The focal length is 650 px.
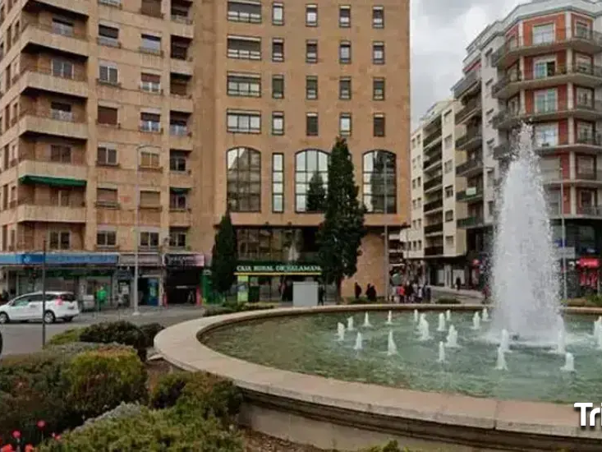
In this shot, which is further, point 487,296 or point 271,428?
point 487,296

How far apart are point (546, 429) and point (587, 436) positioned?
0.32 metres

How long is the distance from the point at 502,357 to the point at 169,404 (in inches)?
238

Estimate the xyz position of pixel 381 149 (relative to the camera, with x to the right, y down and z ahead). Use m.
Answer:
(6.62, -6.31, 52.93)

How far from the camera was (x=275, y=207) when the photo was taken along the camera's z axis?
52.1m

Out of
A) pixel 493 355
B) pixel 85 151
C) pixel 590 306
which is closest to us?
pixel 493 355

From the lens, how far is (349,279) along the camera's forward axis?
5146 centimetres

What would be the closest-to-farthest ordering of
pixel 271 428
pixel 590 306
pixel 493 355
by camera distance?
pixel 271 428 → pixel 493 355 → pixel 590 306

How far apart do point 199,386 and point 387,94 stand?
48604 mm

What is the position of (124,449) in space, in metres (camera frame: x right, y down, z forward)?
(-1.29, 1.64, 4.76)

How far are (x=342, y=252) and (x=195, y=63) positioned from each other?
72.9 ft

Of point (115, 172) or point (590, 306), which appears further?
point (115, 172)

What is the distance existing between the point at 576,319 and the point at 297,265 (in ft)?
110

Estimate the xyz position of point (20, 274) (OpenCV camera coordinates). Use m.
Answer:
(-20.00, 3.42, 46.49)

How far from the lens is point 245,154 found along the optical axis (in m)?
51.9

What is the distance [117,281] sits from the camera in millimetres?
47877

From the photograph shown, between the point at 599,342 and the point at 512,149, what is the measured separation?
157ft

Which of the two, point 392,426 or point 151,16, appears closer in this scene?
point 392,426

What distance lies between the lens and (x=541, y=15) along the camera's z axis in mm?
56756

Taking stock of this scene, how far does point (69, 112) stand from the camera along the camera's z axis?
47357mm

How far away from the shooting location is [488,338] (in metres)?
14.8

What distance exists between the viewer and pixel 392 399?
6177 mm

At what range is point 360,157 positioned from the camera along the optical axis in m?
52.5
